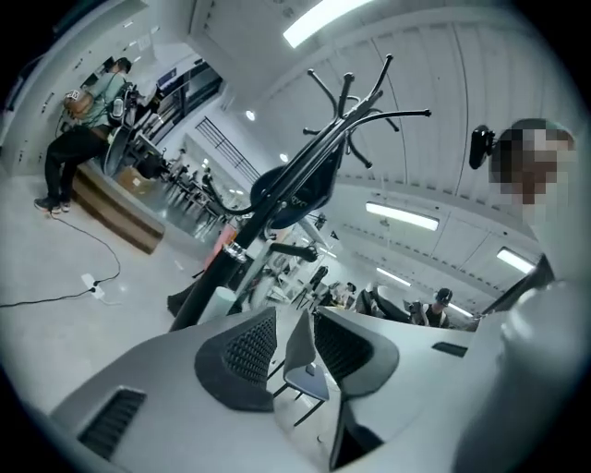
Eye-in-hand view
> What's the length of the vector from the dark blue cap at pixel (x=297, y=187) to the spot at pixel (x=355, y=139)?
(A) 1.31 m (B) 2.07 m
(B) 2.07 m
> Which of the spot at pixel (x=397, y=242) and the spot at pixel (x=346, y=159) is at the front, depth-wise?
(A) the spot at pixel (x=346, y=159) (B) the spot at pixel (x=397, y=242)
(A) the spot at pixel (x=346, y=159)
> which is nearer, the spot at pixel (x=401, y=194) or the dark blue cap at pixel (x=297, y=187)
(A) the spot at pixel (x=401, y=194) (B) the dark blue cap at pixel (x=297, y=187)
(B) the dark blue cap at pixel (x=297, y=187)
